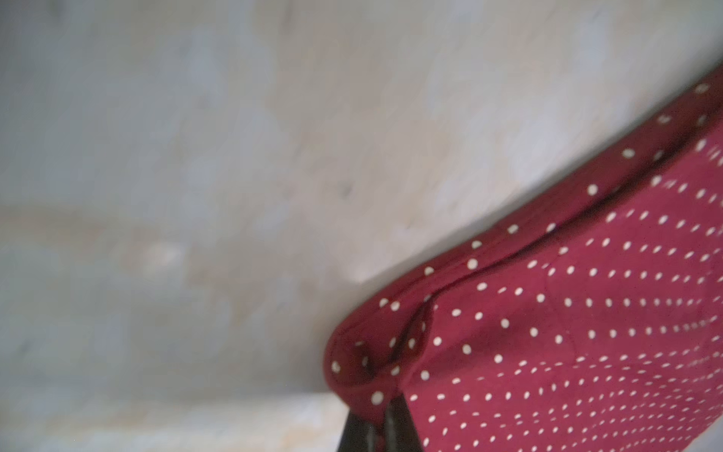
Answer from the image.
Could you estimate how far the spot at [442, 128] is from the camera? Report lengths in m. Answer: 0.069 meters
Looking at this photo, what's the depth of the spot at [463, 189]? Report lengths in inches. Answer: 3.0 inches
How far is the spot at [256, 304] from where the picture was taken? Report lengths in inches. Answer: 2.7 inches
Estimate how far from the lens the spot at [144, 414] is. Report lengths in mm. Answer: 71 millimeters
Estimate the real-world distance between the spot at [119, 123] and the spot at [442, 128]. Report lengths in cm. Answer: 7.1 centimeters
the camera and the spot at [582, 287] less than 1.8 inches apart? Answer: No
